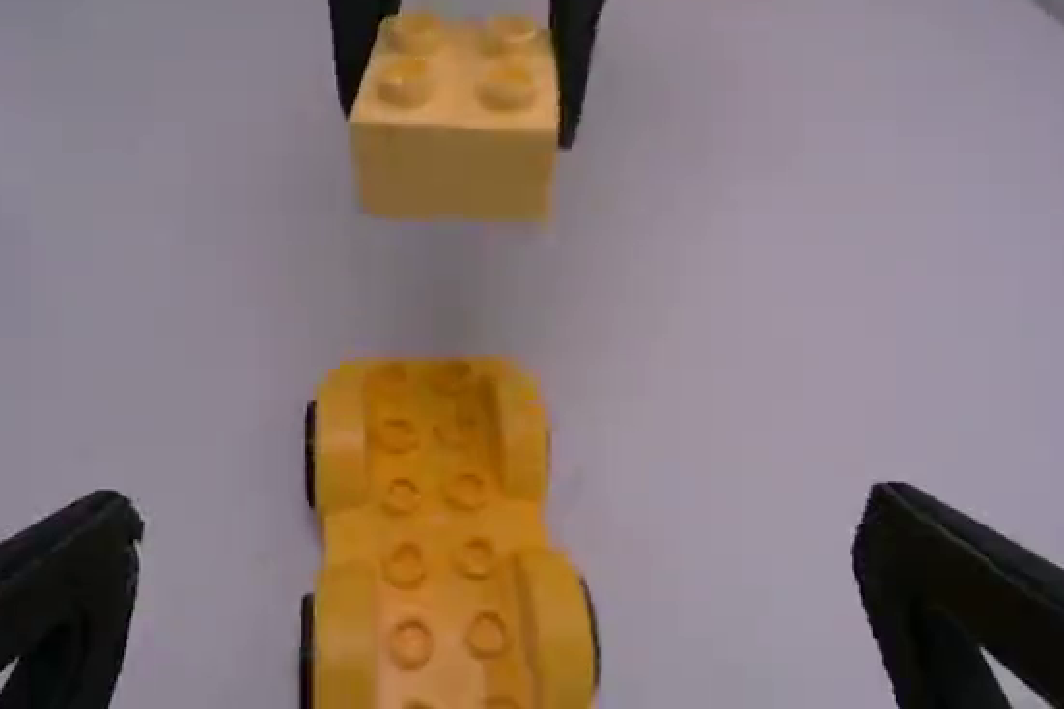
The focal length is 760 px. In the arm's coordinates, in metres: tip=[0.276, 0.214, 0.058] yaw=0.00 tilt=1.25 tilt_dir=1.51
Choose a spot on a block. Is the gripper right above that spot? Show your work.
Block: at (458, 165)
Going straight down, the gripper lands at: (442, 701)
Error right in the picture ≈ -0.009 m, ignoring height (the point only appears right of the landing spot because of the viewpoint)
Error up in the picture ≈ 0.050 m
Picture right, in the arm's axes = (cos(yaw), sin(yaw)) = (cos(0.00), sin(0.00)) = (1.000, 0.000)
Picture up, in the arm's axes = (-sin(yaw), cos(yaw)) = (0.000, 1.000)
Move = error right × picture right + error up × picture up = -0.009 × (1.000, 0.000) + 0.050 × (0.000, 1.000) = (-0.009, 0.050) m
New position = tip + move = (0.276, 0.214) + (-0.009, 0.050) = (0.267, 0.264) m
Distance to move = √((-0.009)² + 0.050²) = 0.051 m
Lined up (within 0.02 m)? 0.051 ≥ 0.02, so no
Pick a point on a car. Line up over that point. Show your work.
Car: at (439, 557)
Going straight down, the gripper lands at: (442, 701)
Error right in the picture ≈ -0.002 m
Error up in the picture ≈ 0.029 m
Picture right, in the arm's axes = (cos(yaw), sin(yaw)) = (cos(0.00), sin(0.00)) = (1.000, 0.000)
Picture up, in the arm's axes = (-sin(yaw), cos(yaw)) = (0.000, 1.000)
Move = error right × picture right + error up × picture up = -0.002 × (1.000, 0.000) + 0.029 × (0.000, 1.000) = (-0.002, 0.029) m
New position = tip + move = (0.276, 0.214) + (-0.002, 0.029) = (0.274, 0.243) m
Distance to move = √((-0.002)² + 0.029²) = 0.029 m
Lined up before moving (within 0.02 m)? 0.029 ≥ 0.02, so no
